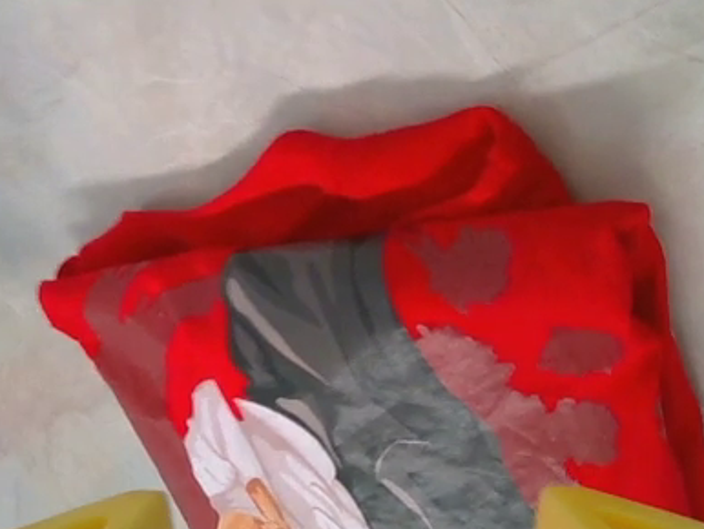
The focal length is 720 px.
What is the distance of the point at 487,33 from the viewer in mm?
155

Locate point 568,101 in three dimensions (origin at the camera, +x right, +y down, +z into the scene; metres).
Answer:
(0.046, -0.035, 0.152)

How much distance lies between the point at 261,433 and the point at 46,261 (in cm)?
17.6

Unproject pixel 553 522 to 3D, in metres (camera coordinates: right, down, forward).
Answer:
(0.024, 0.030, 0.085)

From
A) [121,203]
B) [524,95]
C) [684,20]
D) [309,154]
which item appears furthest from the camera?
[121,203]

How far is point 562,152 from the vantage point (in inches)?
6.24

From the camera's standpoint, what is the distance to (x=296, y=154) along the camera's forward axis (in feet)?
0.623

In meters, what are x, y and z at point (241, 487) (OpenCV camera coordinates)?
(-0.039, 0.079, 0.253)

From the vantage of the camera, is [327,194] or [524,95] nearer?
[524,95]

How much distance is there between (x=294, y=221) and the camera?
200mm

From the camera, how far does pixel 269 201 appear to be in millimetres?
204

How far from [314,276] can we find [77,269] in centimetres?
13.7

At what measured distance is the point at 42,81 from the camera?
266 millimetres

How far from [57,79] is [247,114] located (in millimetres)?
95

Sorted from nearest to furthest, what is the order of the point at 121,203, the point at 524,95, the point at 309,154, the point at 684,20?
the point at 684,20 → the point at 524,95 → the point at 309,154 → the point at 121,203

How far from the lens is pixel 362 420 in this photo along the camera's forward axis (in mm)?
185

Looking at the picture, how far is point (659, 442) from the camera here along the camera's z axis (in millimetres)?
157

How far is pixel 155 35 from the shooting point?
0.218 meters

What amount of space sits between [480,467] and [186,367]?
105 millimetres

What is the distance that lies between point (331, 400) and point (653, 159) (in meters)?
0.097

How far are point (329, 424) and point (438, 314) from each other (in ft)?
0.170

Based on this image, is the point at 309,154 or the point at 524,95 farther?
the point at 309,154

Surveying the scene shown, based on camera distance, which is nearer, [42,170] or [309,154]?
[309,154]
